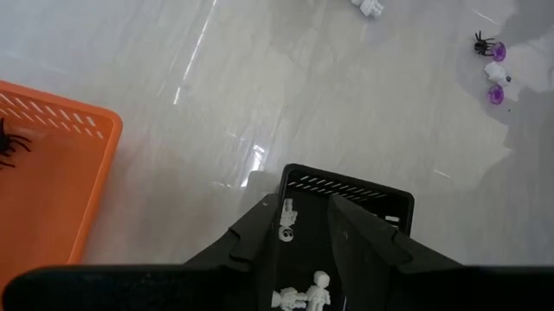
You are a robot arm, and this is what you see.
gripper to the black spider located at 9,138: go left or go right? left
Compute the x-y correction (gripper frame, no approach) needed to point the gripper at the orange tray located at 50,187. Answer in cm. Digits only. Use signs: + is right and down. [-16.5, +2.7]
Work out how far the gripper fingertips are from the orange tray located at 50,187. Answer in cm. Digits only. 18.2
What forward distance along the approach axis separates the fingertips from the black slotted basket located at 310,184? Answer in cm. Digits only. 10.5
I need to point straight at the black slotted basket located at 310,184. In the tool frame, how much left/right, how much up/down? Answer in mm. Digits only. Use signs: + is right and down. [+14, +40]
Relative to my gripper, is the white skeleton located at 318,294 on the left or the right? right
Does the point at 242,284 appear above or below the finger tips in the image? below
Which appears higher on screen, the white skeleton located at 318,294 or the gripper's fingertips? the gripper's fingertips
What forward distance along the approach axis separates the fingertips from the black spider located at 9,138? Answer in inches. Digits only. 3.0
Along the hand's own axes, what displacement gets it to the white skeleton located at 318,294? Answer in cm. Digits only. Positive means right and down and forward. [+2.2, +13.0, +8.3]
